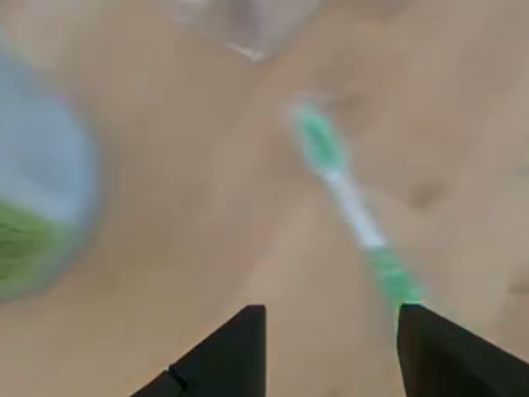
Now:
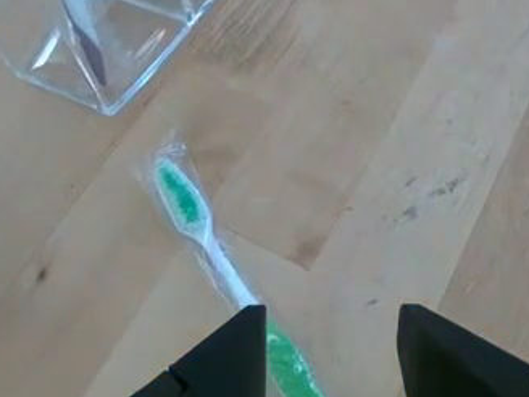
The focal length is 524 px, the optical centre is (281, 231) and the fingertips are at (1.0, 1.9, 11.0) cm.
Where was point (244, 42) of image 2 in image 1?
out of view
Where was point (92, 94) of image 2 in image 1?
[242, 39]
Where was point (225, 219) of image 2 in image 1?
[357, 162]
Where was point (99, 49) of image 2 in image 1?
out of view
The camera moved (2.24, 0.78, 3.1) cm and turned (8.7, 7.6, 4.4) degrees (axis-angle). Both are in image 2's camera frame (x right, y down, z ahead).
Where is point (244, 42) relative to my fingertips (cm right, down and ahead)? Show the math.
Same point in image 1: out of view, so can't triangulate
Depth ≈ 22.7 cm
Right of the camera = (x − centre x) × depth ÷ focal length = (244 − 281) × 22.7 ÷ 524 = -1.6 cm
Down from the camera = (y − centre y) × depth ÷ focal length = (42 − 231) × 22.7 ÷ 524 = -8.2 cm
Offset = (right, down, depth) − fingertips = (-1.6, -8.2, 22.7) − (1.0, 1.9, 11.0) = (-2.6, -10.1, 11.7) cm
Between the fingers? no
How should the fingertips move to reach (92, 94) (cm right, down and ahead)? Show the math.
Same point in image 1: (242, 39)
Lens distortion: small
Without the rotation = (242, 39) rotated by (-8.7, -7.6, -4.4) degrees = (163, 128)
Shift in x = 163 − 92 = 71 px
Pixels from centre = 163 − 281 = -118 px
Depth = (focal length × move right − pixels from centre × move ahead) ÷ shift = (524 × 2.24 − (-118) × 3.1) ÷ 71 = (1173.76 − (-365.8)) ÷ 71 = 1539.56 ÷ 71 = 21.7 cm
Right of the camera = (x − centre x) × depth ÷ focal length = (92 − 281) × 21.7 ÷ 524 = -7.8 cm
Down from the camera = (y − centre y) × depth ÷ focal length = (94 − 231) × 21.7 ÷ 524 = -5.7 cm
Offset = (right, down, depth) − fingertips = (-7.8, -5.7, 21.7) − (1.0, 1.9, 11.0) = (-8.8, -7.6, 10.7) cm
Between the fingers? no
